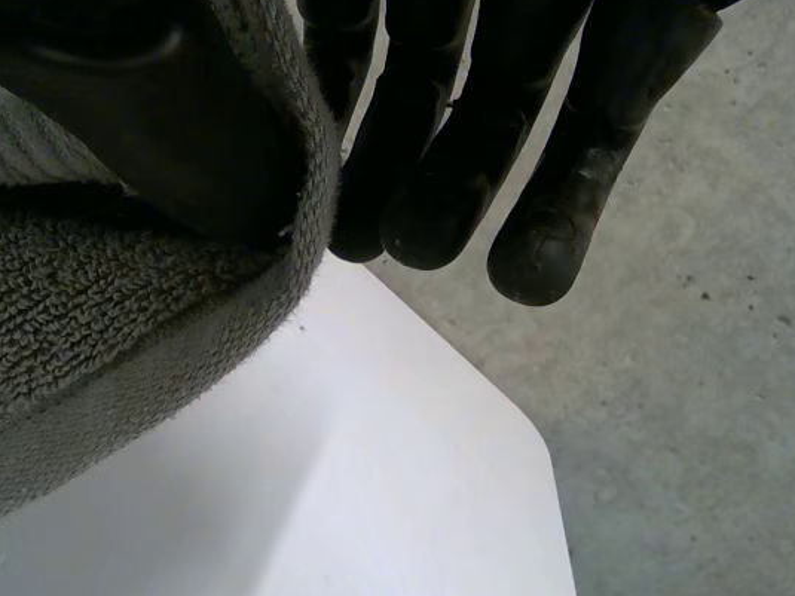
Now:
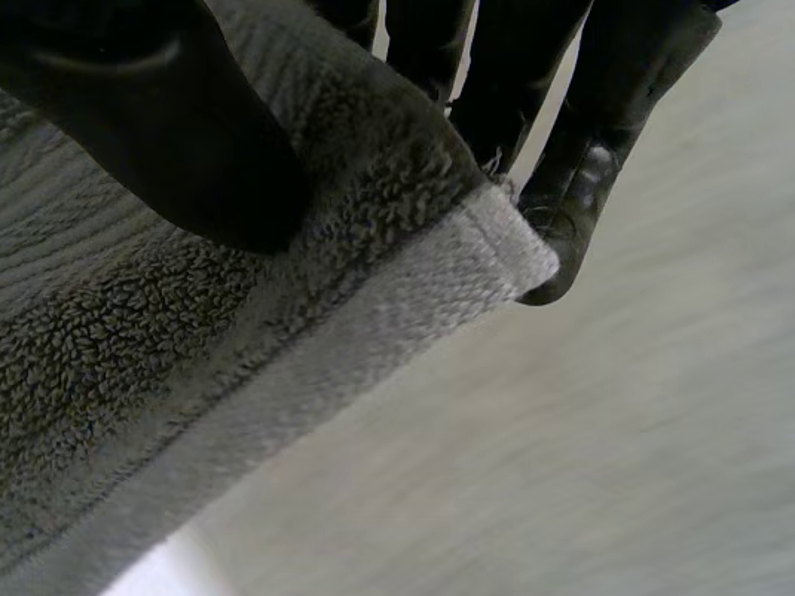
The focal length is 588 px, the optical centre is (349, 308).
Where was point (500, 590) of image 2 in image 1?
[760, 260]
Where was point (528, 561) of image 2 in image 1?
[789, 219]
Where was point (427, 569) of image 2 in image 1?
[673, 261]
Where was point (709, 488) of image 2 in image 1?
out of view
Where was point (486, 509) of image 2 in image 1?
[731, 176]
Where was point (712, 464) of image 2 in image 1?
out of view
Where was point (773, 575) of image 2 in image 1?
out of view
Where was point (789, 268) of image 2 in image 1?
out of view
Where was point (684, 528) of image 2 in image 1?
out of view
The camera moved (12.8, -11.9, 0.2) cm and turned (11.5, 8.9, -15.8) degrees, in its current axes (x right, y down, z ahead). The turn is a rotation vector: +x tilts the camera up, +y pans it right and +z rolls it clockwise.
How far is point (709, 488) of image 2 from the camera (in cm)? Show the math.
In image 1: out of view, so can't triangulate
Depth by eye ≈ 54.0 cm
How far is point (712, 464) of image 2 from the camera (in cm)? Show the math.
In image 1: out of view, so can't triangulate
Depth by eye ≈ 53.7 cm
